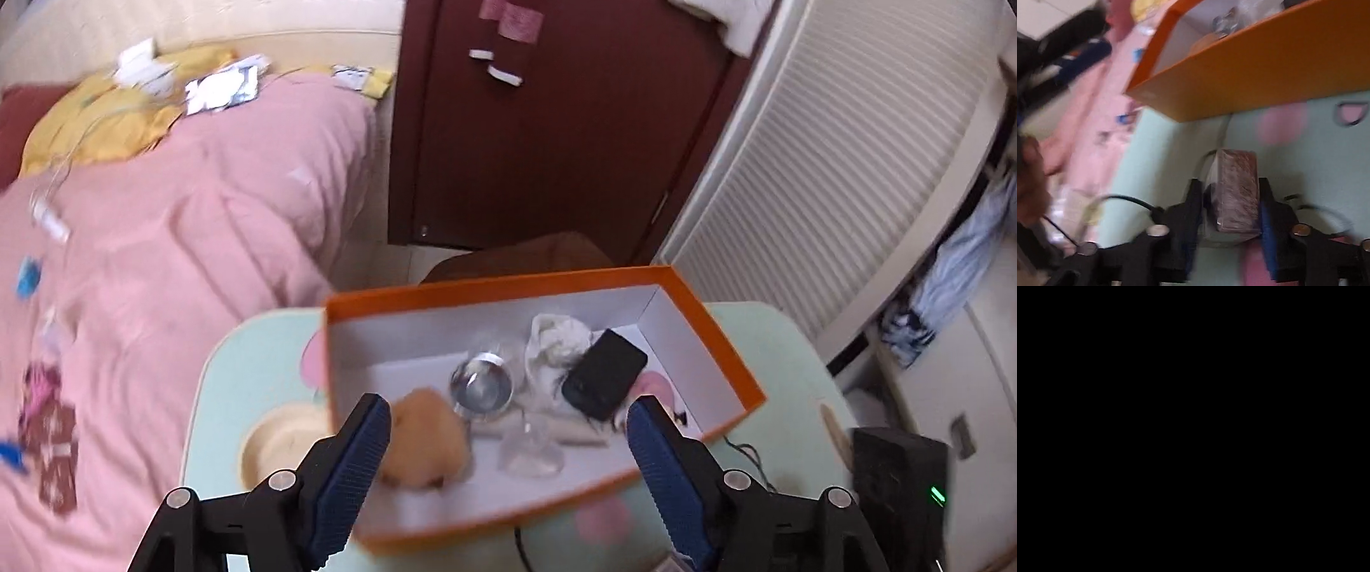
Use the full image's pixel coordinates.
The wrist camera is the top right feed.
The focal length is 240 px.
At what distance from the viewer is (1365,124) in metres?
0.09

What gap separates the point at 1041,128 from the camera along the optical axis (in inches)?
66.97

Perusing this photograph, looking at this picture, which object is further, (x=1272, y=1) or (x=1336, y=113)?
(x=1272, y=1)

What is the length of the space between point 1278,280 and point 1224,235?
38 mm

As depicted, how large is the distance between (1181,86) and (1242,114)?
0.165ft

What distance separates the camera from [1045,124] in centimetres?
171.7

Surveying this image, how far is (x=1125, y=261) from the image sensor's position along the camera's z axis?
0.224 ft

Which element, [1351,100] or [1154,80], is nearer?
[1351,100]

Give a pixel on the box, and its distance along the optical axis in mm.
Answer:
(1304,65), 95 mm

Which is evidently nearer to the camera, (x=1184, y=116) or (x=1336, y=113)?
(x=1336, y=113)

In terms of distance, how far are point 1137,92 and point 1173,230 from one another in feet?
0.43

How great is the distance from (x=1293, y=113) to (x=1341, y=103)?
0.03 meters

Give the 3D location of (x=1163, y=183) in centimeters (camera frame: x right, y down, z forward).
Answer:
(-2.8, 3.8, 21.8)

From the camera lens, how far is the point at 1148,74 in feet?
0.76

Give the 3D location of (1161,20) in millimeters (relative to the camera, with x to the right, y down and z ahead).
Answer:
(-40, -137, 239)

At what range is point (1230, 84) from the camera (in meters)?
0.13

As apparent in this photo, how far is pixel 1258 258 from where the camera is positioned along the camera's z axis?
4.46 inches

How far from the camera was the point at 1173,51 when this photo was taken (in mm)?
250

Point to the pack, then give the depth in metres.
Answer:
(1237, 194), 0.102 metres
